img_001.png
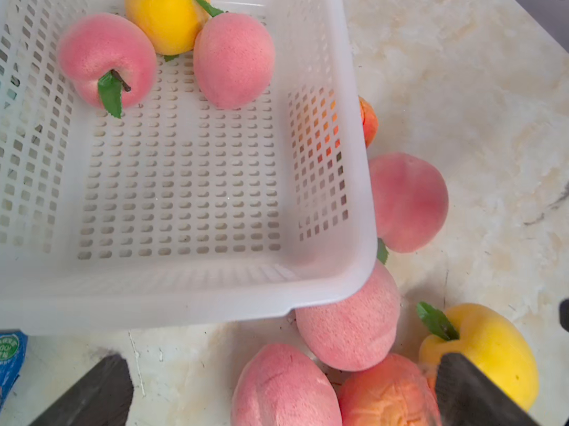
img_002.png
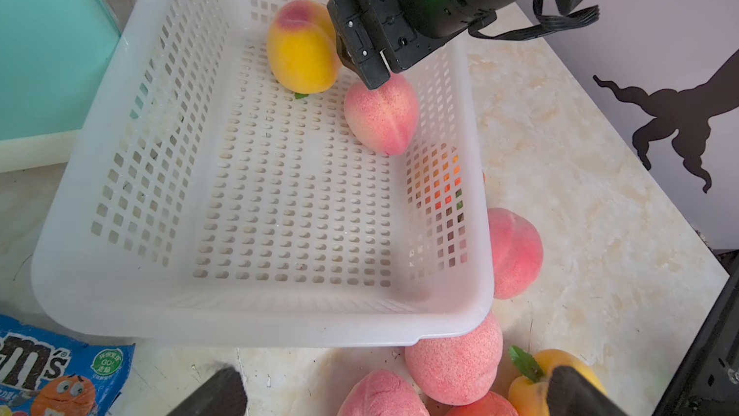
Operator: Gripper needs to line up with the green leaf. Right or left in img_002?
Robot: right
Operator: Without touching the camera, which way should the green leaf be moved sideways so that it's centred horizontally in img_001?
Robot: left
